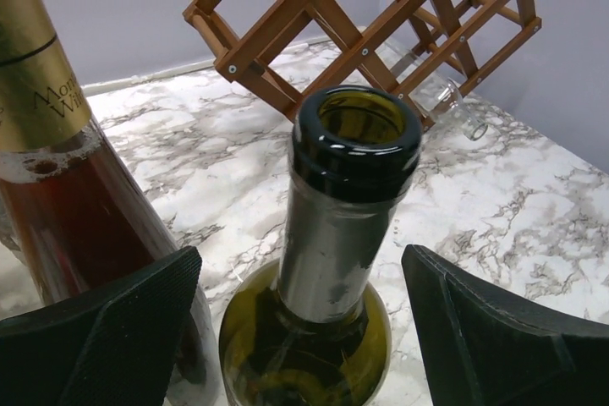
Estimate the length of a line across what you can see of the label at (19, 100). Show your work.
Physical span ≈ 2.3 cm
Edge pixels: (6, 61), (35, 148)
Span in the image = √((35 − 6)² + (148 − 61)²) = 92 px
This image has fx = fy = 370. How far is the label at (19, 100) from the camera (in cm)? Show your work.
Distance from the camera = focal length × physical span / span in the image = 370 × 2.3 / 92 = 9.2 cm
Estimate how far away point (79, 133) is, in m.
0.11
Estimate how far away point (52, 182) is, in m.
0.11
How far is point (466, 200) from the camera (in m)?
0.49
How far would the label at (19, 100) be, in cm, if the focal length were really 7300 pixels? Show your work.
Distance from the camera = focal length × physical span / span in the image = 7300 × 2.3 / 92 = 182.5 cm
